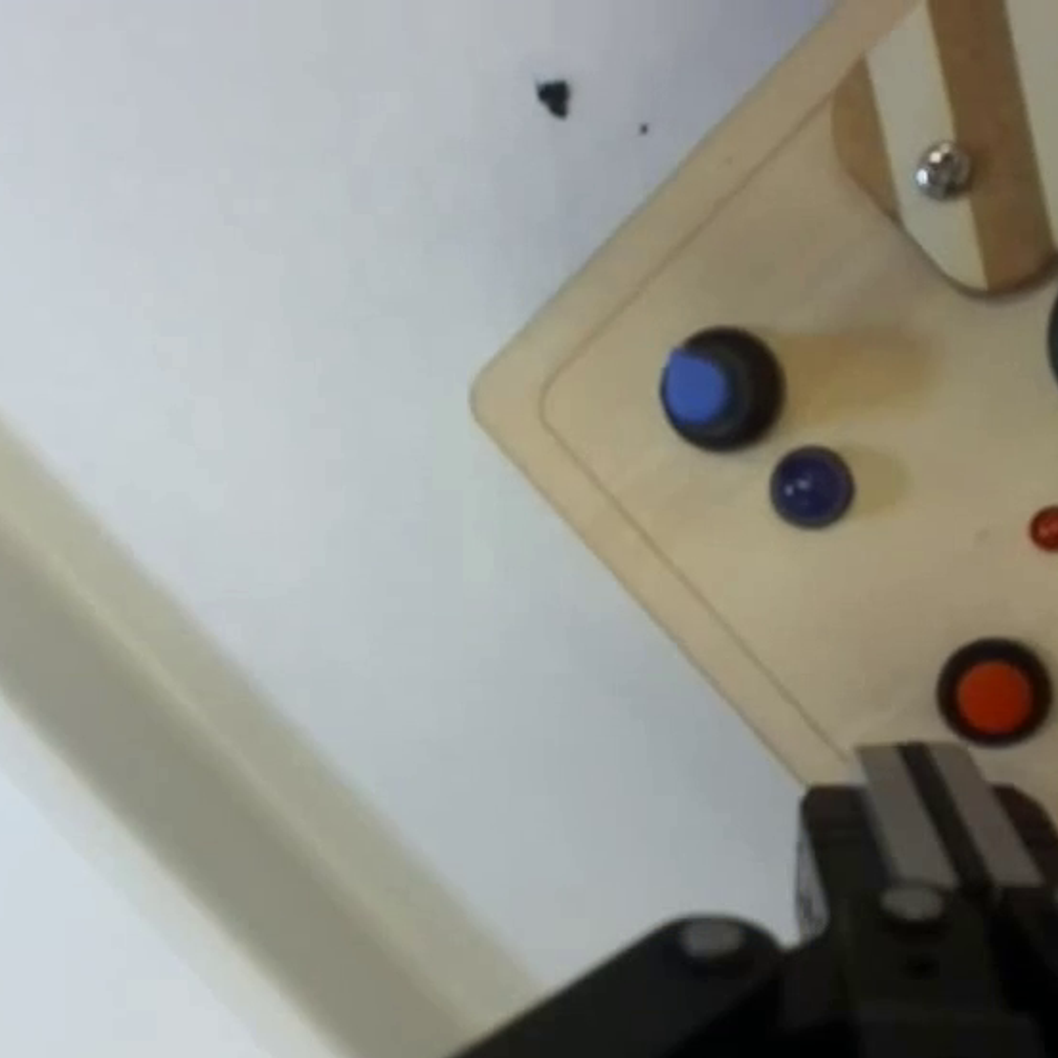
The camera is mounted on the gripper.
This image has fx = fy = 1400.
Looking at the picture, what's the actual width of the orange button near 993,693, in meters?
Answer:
about 0.014 m
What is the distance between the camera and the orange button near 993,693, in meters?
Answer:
about 0.180 m
